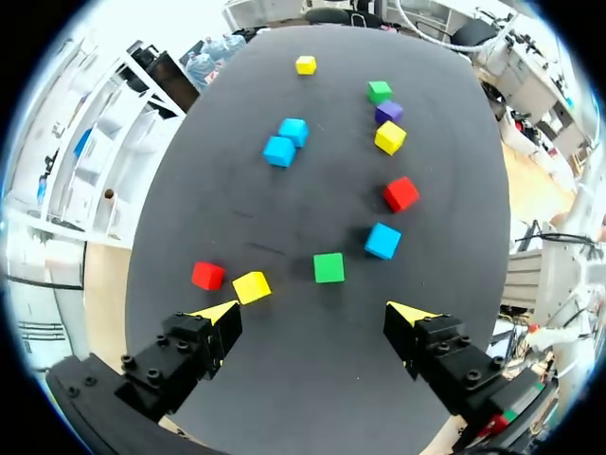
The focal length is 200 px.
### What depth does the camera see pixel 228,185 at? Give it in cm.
about 27.6 cm

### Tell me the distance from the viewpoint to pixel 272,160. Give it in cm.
about 25.8 cm

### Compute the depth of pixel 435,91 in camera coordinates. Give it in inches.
about 10.5 in

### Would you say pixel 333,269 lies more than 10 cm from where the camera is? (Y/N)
Y

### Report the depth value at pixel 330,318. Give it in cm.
about 22.2 cm

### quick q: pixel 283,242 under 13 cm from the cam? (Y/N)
N

